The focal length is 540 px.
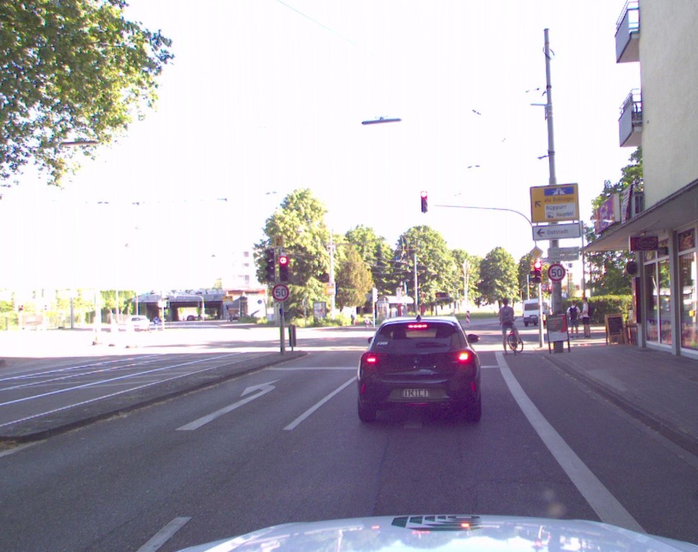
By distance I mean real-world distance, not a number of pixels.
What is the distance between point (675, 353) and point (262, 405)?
10.2 metres

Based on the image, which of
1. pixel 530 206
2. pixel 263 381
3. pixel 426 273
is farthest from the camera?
pixel 426 273

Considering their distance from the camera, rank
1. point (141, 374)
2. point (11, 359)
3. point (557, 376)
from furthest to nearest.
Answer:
point (11, 359) > point (141, 374) > point (557, 376)

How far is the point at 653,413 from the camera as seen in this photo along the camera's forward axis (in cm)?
645

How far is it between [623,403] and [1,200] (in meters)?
24.8

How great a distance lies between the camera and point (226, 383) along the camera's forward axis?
12015 mm

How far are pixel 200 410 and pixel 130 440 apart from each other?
1.89 metres

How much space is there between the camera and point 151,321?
166 ft

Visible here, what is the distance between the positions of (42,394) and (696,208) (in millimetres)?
13488

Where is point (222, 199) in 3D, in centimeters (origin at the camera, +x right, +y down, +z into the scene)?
(-409, -250, 1937)

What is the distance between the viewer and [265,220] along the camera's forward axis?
207 ft

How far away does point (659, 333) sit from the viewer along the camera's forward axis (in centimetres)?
1400

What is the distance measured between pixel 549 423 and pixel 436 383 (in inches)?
63.5

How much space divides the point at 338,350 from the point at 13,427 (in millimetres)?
13439

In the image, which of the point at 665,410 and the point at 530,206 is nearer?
the point at 665,410

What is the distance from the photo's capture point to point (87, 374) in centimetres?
1533

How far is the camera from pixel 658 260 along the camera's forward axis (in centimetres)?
1408

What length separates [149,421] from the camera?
8049mm

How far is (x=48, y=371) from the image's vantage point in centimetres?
1707

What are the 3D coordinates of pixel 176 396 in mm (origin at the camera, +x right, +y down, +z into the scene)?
(-3040, 2187, 10273)

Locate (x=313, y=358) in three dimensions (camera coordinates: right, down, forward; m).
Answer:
(-1.02, 2.69, 17.86)

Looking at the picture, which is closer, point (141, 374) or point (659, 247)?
point (659, 247)

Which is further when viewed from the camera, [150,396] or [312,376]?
[312,376]
